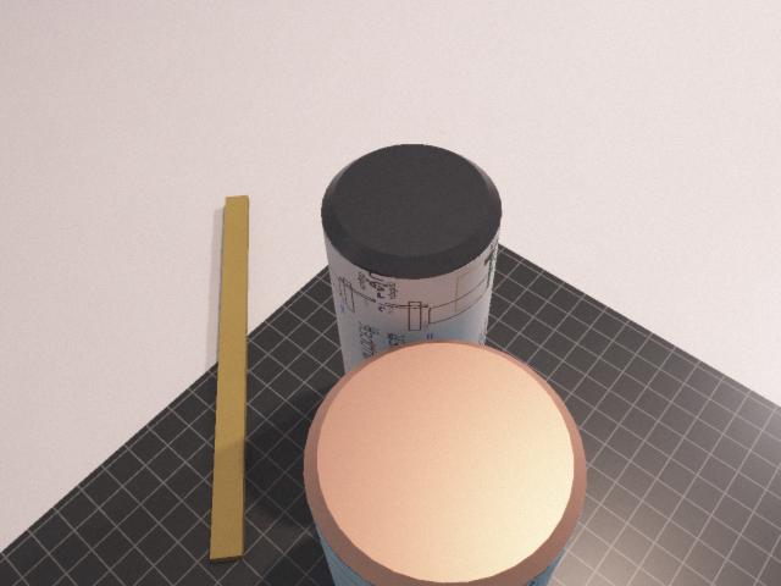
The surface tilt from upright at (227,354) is 90 deg.
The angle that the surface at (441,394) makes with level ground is 0 deg.
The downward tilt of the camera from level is 53 deg.
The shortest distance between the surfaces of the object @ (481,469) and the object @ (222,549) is 1.5 in.
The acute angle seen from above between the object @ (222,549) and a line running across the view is 84 deg.
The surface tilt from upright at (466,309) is 0 deg.
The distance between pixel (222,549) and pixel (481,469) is 5.5 in.
